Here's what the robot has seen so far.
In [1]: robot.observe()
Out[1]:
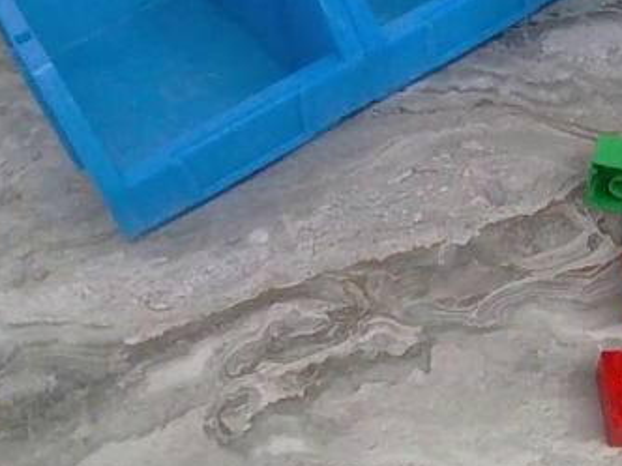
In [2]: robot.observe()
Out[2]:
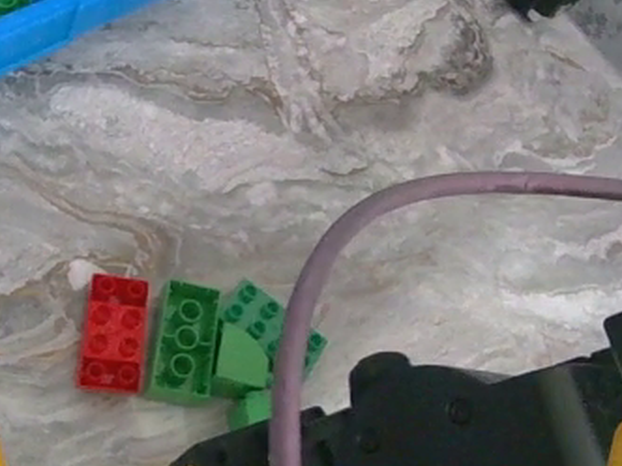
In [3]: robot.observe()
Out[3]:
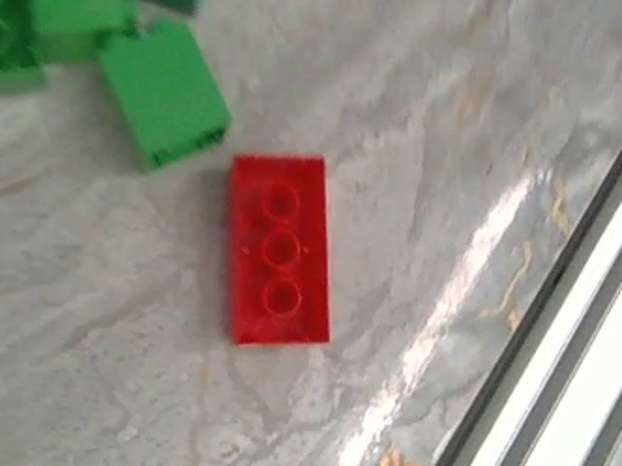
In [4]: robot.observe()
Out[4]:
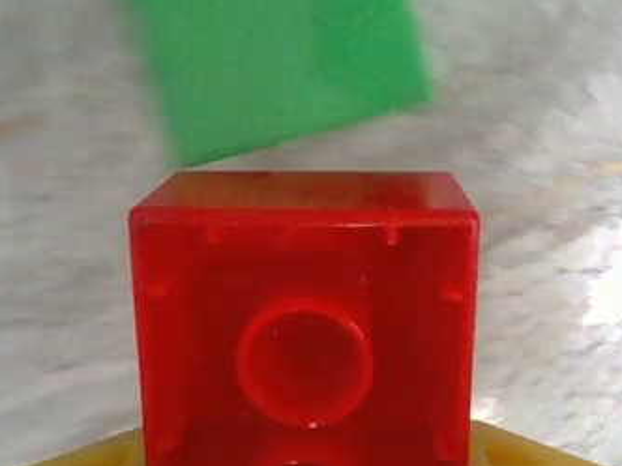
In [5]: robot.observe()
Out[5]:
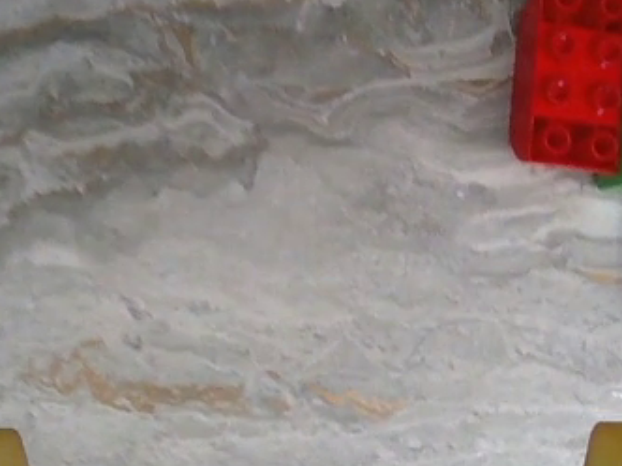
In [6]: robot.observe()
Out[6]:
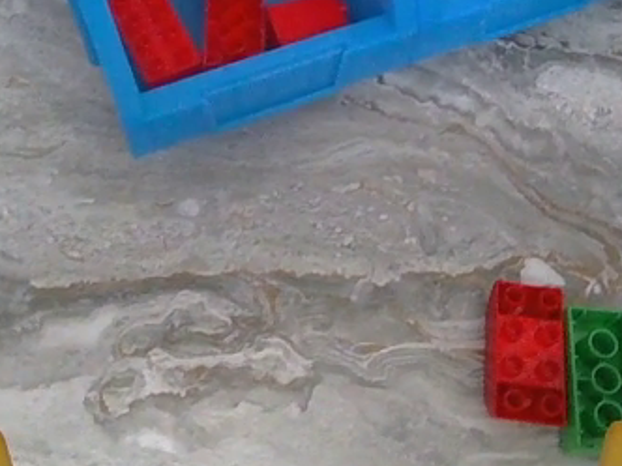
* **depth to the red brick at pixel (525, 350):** 33.7 centimetres
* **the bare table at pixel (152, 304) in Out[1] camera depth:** 37.3 centimetres
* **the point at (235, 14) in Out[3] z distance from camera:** 27.8 centimetres
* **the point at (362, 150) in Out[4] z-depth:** 11.3 centimetres
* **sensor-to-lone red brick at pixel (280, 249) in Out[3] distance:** 25.2 centimetres
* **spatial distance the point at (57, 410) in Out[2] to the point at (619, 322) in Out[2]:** 27.7 centimetres
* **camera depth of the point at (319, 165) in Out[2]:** 53.0 centimetres
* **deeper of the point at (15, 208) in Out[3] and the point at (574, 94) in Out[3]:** the point at (574, 94) in Out[3]
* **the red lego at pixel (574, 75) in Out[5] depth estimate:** 24.2 centimetres
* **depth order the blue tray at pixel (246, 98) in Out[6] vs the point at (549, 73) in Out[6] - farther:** the point at (549, 73) in Out[6]
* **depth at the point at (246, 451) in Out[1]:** 31.5 centimetres
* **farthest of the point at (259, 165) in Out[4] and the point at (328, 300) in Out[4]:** the point at (259, 165) in Out[4]
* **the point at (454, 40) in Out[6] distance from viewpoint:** 38.4 centimetres
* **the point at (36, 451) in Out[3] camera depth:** 24.4 centimetres
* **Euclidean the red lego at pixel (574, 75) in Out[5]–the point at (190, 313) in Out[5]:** 15.0 centimetres
